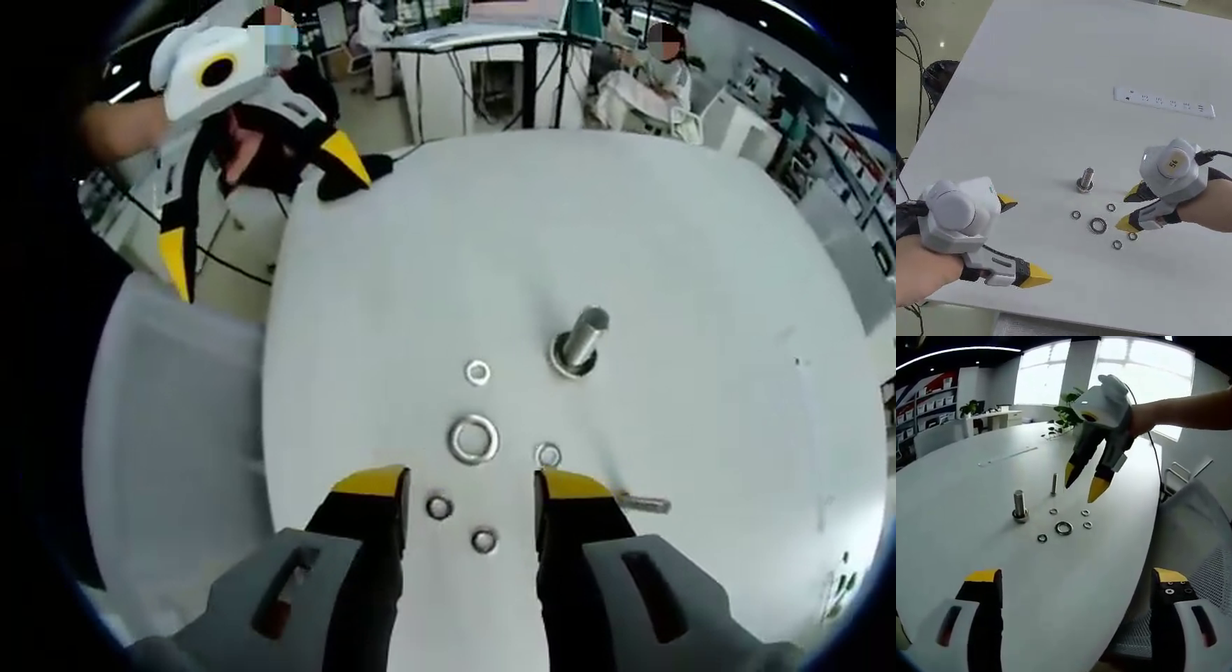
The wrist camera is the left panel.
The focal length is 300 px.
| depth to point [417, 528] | 173mm. |
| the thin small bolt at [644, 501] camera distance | 132mm. |
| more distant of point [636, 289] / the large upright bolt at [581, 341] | Point [636, 289]. |
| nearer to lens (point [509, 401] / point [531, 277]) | Point [509, 401]. |
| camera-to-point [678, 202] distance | 296mm. |
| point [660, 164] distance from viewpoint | 340mm. |
